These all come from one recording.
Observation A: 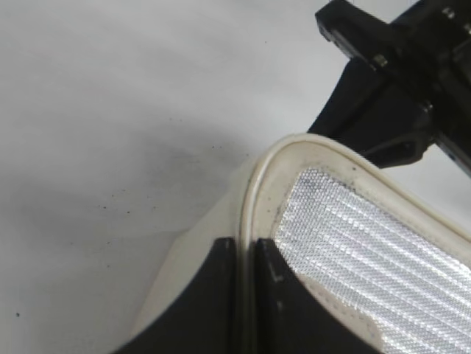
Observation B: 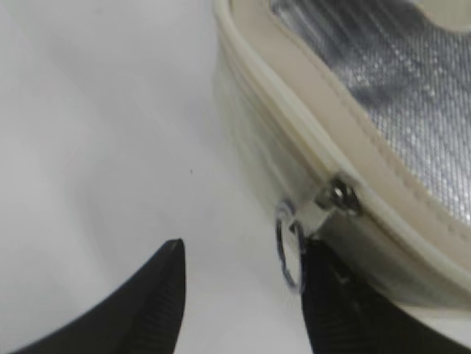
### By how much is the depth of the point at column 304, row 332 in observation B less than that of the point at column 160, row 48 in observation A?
10.9 centimeters

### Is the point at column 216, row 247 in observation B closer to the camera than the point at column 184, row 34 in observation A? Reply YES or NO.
YES

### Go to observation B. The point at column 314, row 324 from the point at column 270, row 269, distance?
approx. 12.5 centimeters

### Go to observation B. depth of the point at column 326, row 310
approx. 9.3 centimeters

